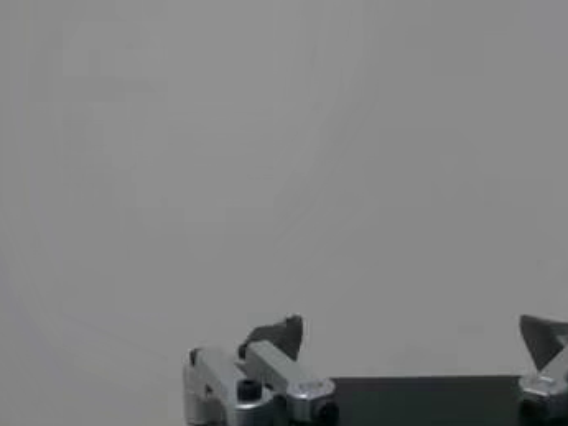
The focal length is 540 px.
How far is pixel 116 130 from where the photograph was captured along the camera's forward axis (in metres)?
0.62

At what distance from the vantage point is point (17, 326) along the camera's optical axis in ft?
2.18

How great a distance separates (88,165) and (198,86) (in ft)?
0.49

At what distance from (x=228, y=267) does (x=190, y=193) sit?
0.293 feet

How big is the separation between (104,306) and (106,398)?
103mm

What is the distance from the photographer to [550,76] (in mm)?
511

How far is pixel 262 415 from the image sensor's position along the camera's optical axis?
0.520ft

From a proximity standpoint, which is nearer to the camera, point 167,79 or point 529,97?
point 529,97

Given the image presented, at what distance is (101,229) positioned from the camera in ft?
2.08

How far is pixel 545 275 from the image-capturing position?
0.53m

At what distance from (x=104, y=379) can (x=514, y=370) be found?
44.8 centimetres

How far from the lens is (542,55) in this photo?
0.51 meters

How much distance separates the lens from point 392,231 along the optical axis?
0.56 m

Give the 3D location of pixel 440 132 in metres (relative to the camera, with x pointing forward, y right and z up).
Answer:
(0.540, 0.162, 0.084)

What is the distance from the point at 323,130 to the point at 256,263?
16.0cm

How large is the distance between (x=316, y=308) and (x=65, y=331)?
28.3 centimetres

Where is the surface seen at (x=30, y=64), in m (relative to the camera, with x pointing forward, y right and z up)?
(0.642, -0.271, 0.162)

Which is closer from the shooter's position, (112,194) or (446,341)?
(446,341)

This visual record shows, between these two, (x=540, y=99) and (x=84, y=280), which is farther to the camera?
(x=84, y=280)

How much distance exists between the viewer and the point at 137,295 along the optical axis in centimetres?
63.0

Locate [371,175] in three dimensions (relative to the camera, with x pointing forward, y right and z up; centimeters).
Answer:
(56.0, 9.2, 4.0)
